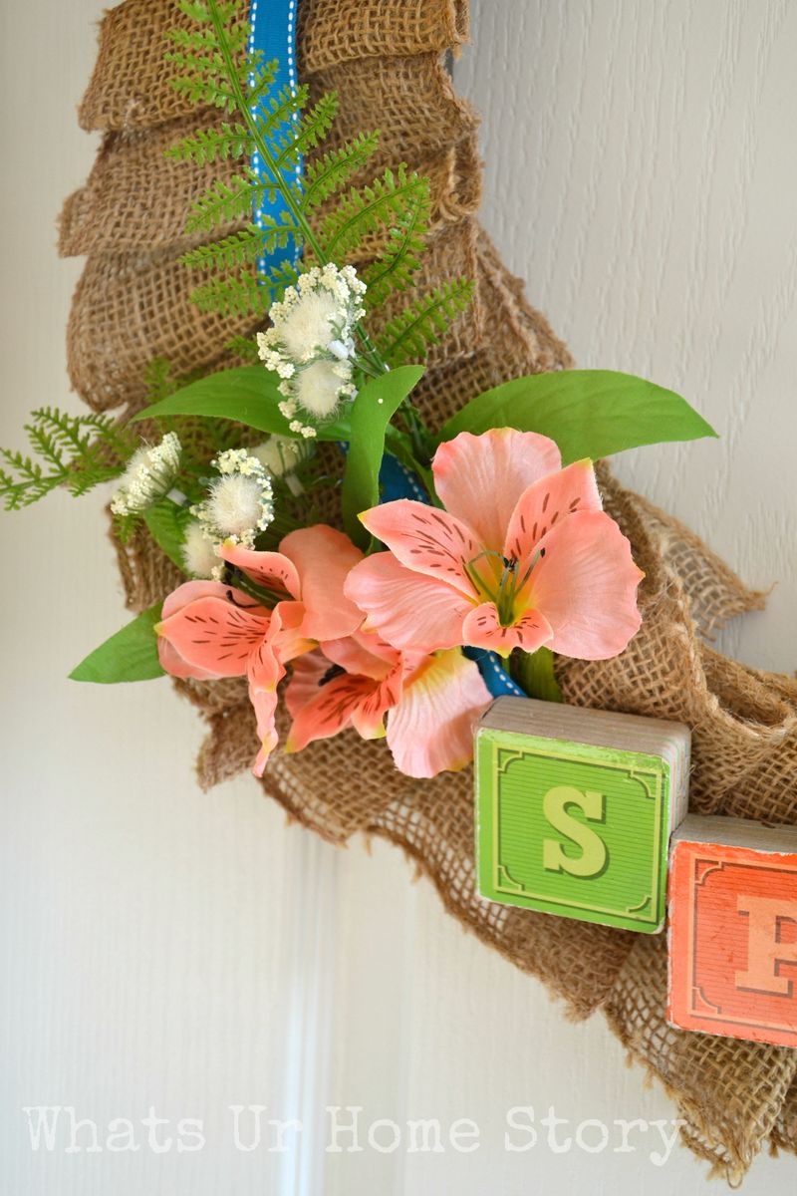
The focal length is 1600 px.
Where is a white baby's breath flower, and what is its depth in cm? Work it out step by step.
Position in the image: (315, 341)
Endpoints: (300, 433), (329, 263)
Apparent size = √((329 - 300)² + (433 - 263)²) = 172 px
True size ≈ 4.0 cm
Distance from the camera = focal length · true size / apparent size = 1600 · 4.0 / 172 = 37.2 cm
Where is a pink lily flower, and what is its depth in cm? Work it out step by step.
Position in the image: (501, 555)
Endpoints: (358, 564), (635, 564)
Apparent size = 635 - 358 = 277 px
True size ≈ 6.5 cm
Distance from the camera = focal length · true size / apparent size = 1600 · 6.5 / 277 = 37.5 cm
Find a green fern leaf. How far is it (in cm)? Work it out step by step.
Position in the image: (400, 250)
Endpoints: (372, 307), (427, 180)
Apparent size = √((427 - 372)² + (307 - 180)²) = 138 px
True size ≈ 3.4 cm
Distance from the camera = focal length · true size / apparent size = 1600 · 3.4 / 138 = 39.4 cm
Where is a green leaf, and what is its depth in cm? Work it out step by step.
Position in the image: (583, 413)
Endpoints: (456, 413), (710, 425)
Apparent size = √((710 - 456)² + (425 - 413)²) = 254 px
True size ≈ 6.1 cm
Distance from the camera = focal length · true size / apparent size = 1600 · 6.1 / 254 = 38.4 cm
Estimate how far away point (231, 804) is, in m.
0.503
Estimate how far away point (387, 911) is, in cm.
48.7
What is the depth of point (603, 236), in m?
0.425
